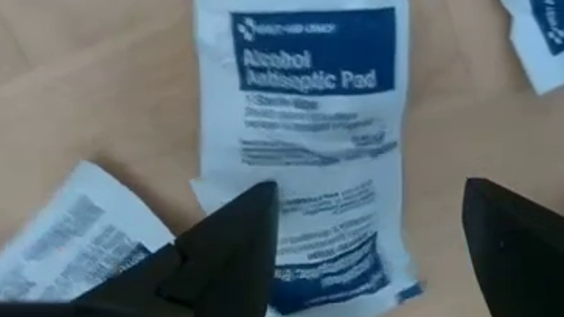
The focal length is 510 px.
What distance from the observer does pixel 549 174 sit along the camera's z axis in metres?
0.121

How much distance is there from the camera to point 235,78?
11.3cm

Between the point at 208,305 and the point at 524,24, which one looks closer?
the point at 208,305

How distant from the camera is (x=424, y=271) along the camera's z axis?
13.2cm

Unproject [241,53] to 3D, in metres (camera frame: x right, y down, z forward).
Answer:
(-0.009, -0.023, 0.110)

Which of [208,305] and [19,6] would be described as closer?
[208,305]

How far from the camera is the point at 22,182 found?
125 mm

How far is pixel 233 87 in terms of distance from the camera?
4.48 inches

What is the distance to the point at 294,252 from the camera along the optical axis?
0.127m

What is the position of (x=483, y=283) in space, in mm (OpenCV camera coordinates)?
(38, 24, 95)

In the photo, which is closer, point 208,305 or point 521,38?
point 208,305

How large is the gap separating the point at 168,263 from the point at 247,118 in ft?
0.171

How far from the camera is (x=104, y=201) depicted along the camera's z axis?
126 mm

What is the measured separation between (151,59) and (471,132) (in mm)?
77

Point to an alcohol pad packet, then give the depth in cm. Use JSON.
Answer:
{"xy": [306, 118], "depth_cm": 11.4}

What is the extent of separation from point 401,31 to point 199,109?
4.9cm

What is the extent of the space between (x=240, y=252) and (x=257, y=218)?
11mm

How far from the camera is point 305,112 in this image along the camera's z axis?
113 mm
